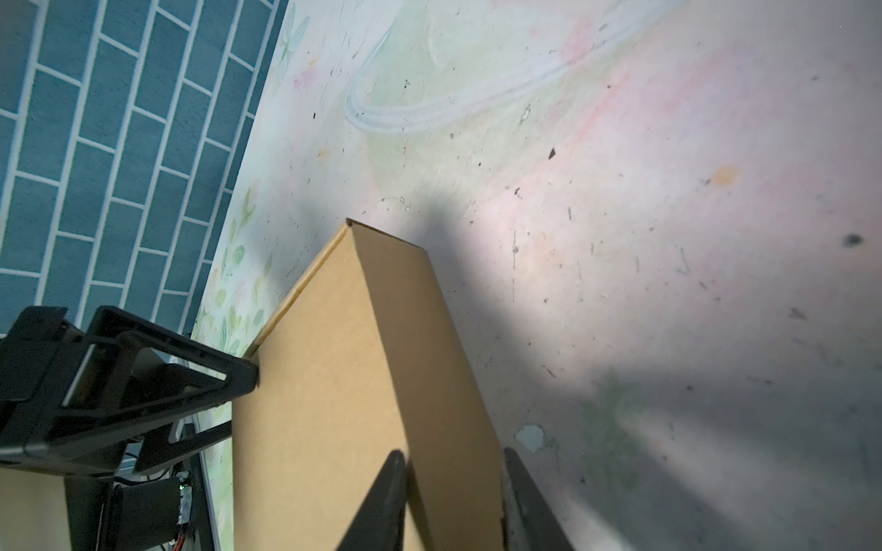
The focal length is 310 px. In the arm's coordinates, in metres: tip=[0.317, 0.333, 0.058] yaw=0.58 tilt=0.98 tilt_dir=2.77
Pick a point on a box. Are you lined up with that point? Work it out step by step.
Box: pixel (365, 387)
Where the gripper would land if lowered straight down: (517, 443)
Gap right in the image: about -0.035 m
Gap up in the image: about 0.021 m
Image right, in the arm's axes = (cos(yaw), sin(yaw)) = (cos(0.58), sin(0.58)) = (0.836, 0.548)
Image up, in the arm's axes = (-sin(yaw), cos(yaw)) = (-0.548, 0.836)
Move = gap right * image right + gap up * image up = -0.035 * (0.836, 0.548) + 0.021 * (-0.548, 0.836) = (-0.041, -0.002) m
New position = tip + move = (0.317, 0.333) + (-0.041, -0.002) = (0.276, 0.331) m
Length of the move = sqrt((-0.041)^2 + (-0.002)^2) = 0.041 m
Lined up (within 0.02 m)? 0.041 >= 0.02, so no
